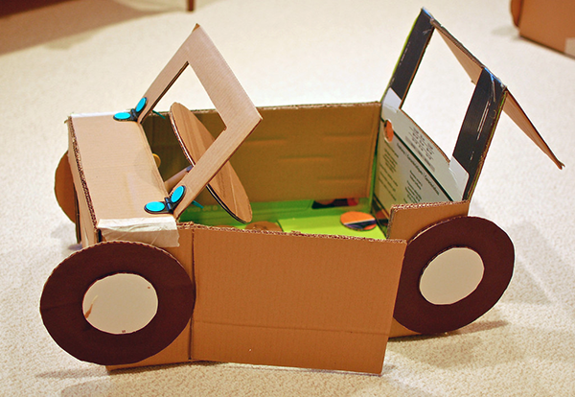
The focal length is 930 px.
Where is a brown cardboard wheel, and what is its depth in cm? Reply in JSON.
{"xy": [100, 268], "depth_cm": 123.7}
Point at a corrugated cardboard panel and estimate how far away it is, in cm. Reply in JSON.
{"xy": [293, 299], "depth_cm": 129.2}
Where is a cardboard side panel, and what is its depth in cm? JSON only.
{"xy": [291, 151], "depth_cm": 160.8}
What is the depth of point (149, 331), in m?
1.294
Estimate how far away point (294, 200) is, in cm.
167.1
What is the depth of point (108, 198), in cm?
127.2
